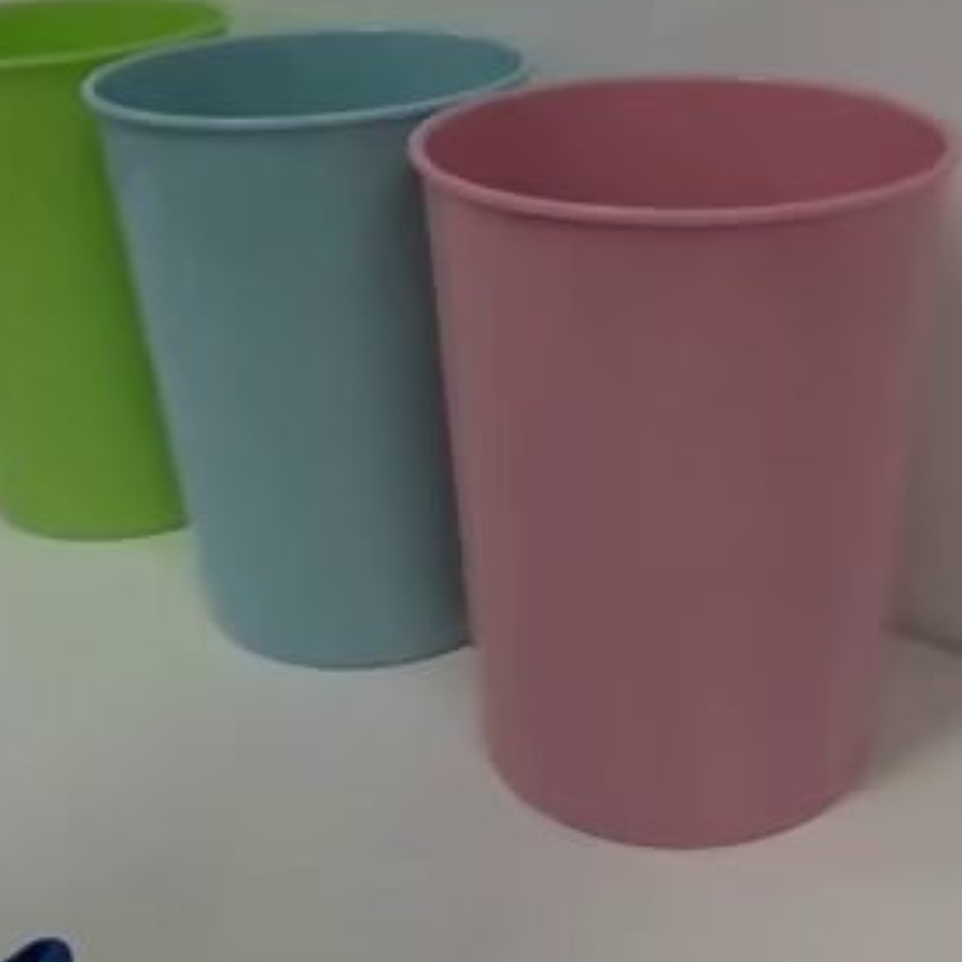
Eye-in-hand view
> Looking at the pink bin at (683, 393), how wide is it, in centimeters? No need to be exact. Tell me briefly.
Approximately 14 centimetres.
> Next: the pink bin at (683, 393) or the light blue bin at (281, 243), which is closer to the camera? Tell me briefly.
the pink bin
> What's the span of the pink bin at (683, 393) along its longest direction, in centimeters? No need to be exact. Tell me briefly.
It comes to about 26 centimetres.
